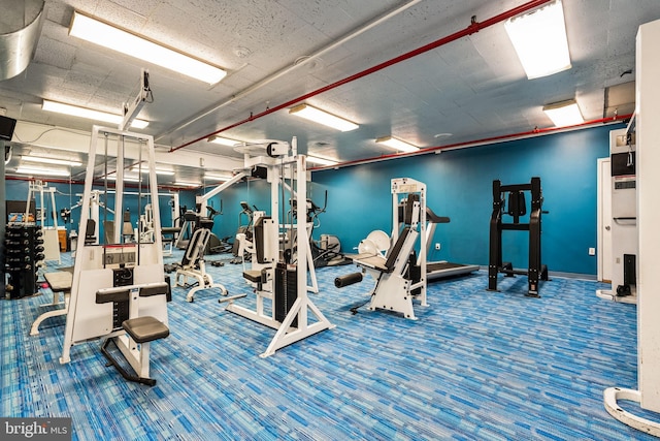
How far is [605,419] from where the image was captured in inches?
73.7

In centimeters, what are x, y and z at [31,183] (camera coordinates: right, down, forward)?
(-601, -75, 615)

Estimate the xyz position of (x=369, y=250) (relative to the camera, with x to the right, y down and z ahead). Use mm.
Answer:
(760, 572, 5852)

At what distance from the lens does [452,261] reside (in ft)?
24.6

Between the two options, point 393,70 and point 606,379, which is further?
point 393,70

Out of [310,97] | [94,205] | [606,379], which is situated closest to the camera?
[606,379]

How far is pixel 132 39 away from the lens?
2.88 metres

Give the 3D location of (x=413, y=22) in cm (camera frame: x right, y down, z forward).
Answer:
(75, -179, 276)

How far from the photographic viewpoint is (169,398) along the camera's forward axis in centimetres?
211

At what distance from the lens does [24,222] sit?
16.3 feet

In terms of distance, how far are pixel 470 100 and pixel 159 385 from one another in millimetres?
5081

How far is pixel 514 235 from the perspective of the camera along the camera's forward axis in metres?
6.56

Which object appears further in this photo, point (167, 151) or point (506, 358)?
point (167, 151)

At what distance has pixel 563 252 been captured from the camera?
598cm

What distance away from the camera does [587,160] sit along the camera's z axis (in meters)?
5.68

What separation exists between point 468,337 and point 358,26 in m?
3.23

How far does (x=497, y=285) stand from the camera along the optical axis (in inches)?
214

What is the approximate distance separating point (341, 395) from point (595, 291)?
196 inches

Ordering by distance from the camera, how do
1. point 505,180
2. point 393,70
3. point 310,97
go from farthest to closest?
point 505,180 → point 310,97 → point 393,70

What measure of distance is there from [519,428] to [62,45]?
502 centimetres

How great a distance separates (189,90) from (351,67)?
88.7 inches

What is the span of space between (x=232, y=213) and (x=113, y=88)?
7.67 metres

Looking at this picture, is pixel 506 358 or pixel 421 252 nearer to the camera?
pixel 506 358
